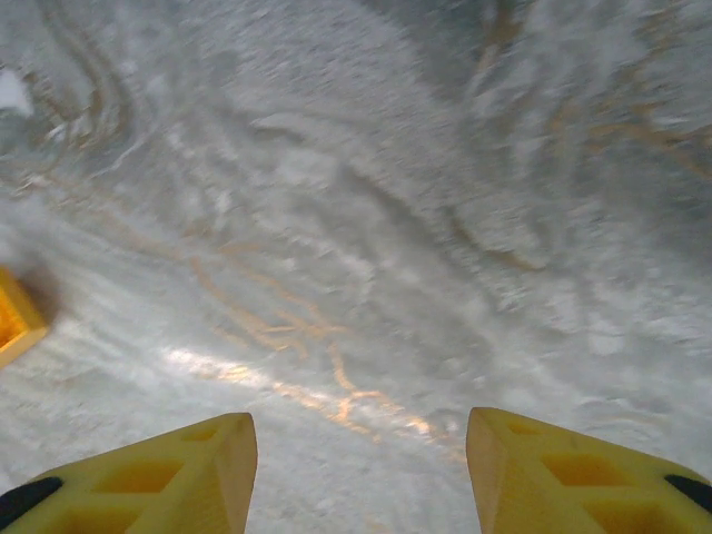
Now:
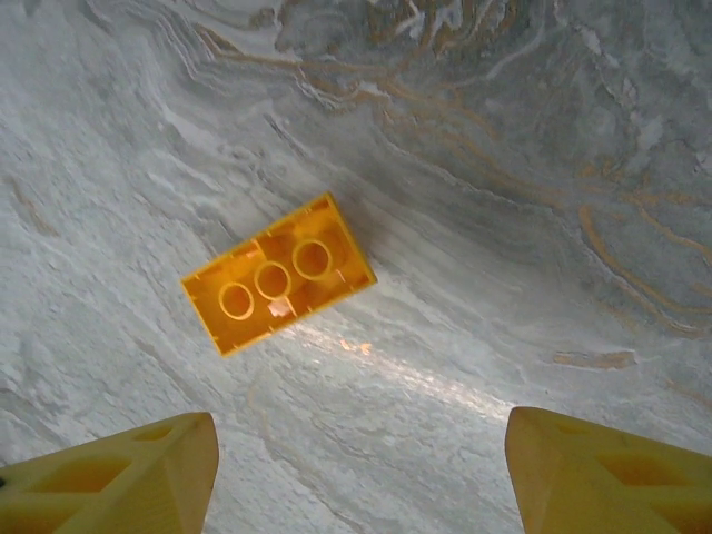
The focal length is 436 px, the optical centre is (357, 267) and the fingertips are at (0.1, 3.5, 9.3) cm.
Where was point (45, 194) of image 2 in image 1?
out of view
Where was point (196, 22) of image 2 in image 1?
out of view
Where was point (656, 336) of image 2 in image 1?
[259, 351]
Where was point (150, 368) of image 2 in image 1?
out of view
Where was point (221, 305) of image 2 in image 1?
out of view
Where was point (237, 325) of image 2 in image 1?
out of view
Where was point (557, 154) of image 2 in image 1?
[168, 220]
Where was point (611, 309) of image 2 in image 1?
[226, 334]
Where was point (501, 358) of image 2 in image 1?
[164, 379]
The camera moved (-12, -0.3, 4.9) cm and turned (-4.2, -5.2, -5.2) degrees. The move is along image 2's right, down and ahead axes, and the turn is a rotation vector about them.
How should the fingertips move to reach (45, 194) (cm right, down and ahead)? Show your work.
Match in image 1: out of view, so can't triangulate
Estimated depth ≈ 18.9 cm
Right of the camera ≈ -13.7 cm
Down from the camera ≈ -3.2 cm
Offset = (right, down, depth) - fingertips = (-13.7, -3.2, 18.9) - (0.1, 3.5, 9.3) = (-13.8, -6.7, 9.6) cm
Would closing now pinch that exact spot? no
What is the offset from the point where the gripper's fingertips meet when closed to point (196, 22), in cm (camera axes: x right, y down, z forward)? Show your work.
Match in image 1: out of view, so can't triangulate
Estimated depth ≈ 15.5 cm
Right of the camera = (x - centre x) * depth / focal length = (196 - 357) * 15.5 / 436 = -5.7 cm
Down from the camera = (y - centre y) * depth / focal length = (22 - 267) * 15.5 / 436 = -8.7 cm
Offset = (right, down, depth) - fingertips = (-5.7, -8.7, 15.5) - (0.1, 3.5, 9.3) = (-5.8, -12.2, 6.2) cm
Would closing now pinch that exact spot? no
